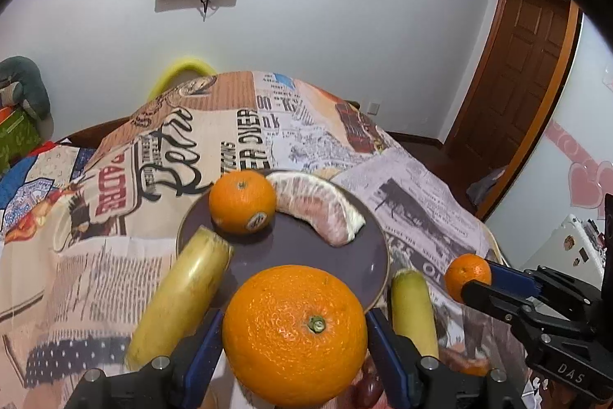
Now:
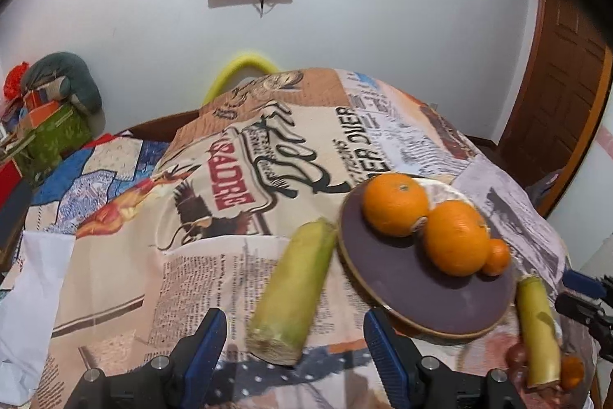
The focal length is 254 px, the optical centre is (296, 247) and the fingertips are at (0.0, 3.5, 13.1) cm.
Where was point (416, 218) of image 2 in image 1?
[251, 214]
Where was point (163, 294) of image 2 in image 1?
[54, 288]
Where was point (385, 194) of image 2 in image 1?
[223, 192]
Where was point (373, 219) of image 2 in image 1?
[214, 217]
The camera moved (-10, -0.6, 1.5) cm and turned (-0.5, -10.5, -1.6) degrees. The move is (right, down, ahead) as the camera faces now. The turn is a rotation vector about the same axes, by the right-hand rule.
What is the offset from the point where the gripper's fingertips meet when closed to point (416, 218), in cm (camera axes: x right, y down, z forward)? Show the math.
In image 1: (251, 214)
Lens distortion: too large to triangulate
Estimated depth ≈ 19.8 cm
Right of the camera ≈ 10.2 cm
Down from the camera ≈ -2.5 cm
From the fingertips = (right, down, depth) − fingertips = (10.2, -2.5, 19.8) − (0.0, 3.5, 13.1) = (10.2, -6.0, 6.7) cm
Between the fingers? no
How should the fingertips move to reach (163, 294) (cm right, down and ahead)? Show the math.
In image 1: (54, 288)
Lens distortion: too large to triangulate
Estimated depth ≈ 19.1 cm
Right of the camera ≈ -11.3 cm
Down from the camera ≈ 4.0 cm
From the fingertips = (right, down, depth) − fingertips = (-11.3, 4.0, 19.1) − (0.0, 3.5, 13.1) = (-11.3, 0.5, 6.0) cm
Between the fingers? no
